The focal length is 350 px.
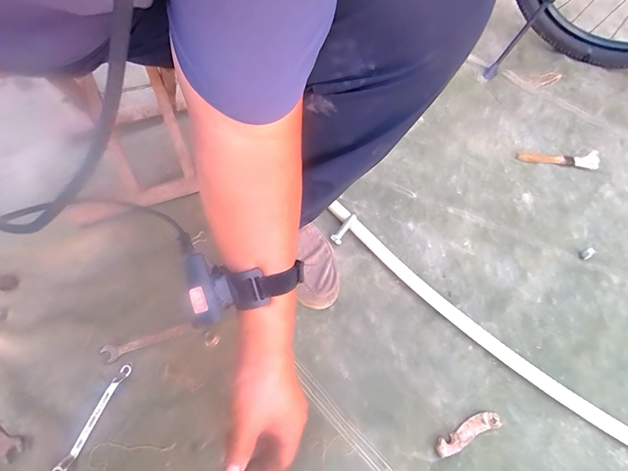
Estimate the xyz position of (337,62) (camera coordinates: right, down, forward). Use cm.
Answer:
(1.7, -12.4, 25.2)

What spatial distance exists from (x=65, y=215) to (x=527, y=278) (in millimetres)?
780

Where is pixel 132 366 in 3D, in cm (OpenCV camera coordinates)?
(-25.2, 18.2, 48.9)

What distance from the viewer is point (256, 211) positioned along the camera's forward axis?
300mm

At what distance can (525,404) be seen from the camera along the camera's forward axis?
48.6cm

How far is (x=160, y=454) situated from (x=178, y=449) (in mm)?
22

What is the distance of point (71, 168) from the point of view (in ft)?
2.113

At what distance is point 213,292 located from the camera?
33.5cm

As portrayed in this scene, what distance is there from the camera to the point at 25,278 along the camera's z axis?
0.555 m

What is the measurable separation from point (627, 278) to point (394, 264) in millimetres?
390

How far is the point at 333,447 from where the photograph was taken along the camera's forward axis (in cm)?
44.6

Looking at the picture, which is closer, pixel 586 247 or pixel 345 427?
pixel 345 427

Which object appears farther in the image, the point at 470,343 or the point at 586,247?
the point at 586,247

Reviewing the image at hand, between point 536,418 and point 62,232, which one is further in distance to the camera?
point 62,232

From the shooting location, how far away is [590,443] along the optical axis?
1.516ft

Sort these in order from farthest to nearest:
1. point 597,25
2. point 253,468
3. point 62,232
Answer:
1. point 597,25
2. point 62,232
3. point 253,468

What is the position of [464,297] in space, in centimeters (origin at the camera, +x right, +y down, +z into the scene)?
(24.2, 9.9, 56.6)

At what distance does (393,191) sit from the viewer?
0.670 meters

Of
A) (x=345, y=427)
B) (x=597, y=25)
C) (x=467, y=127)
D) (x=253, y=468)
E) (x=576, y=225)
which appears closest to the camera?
(x=253, y=468)

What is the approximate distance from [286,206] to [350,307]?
28.8 centimetres

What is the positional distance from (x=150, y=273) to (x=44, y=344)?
0.536 ft

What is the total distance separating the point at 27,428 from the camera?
1.445ft

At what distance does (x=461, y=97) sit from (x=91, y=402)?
0.932 metres
